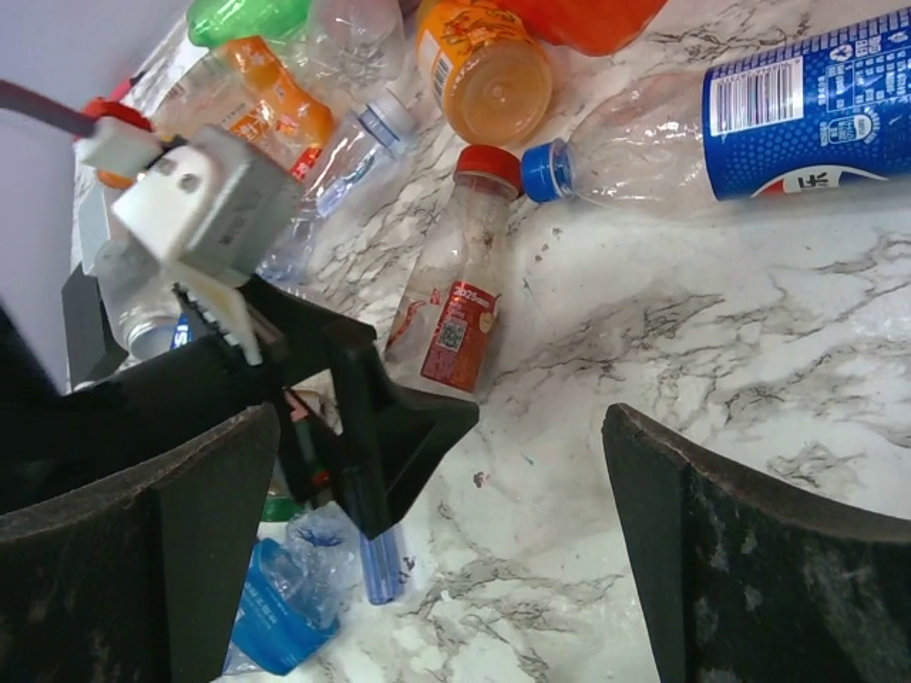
If this image had been mistakenly mirrored left-to-right, on which side of the crushed blue-label bottle located at (807, 114) would the orange bottle located at (595, 27) appear, left or right?
Right

Suppose the picture is mirrored left-to-right. Is the crushed blue-label bottle located at (807, 114) then to the left or right of the orange bottle located at (595, 27)?
Left

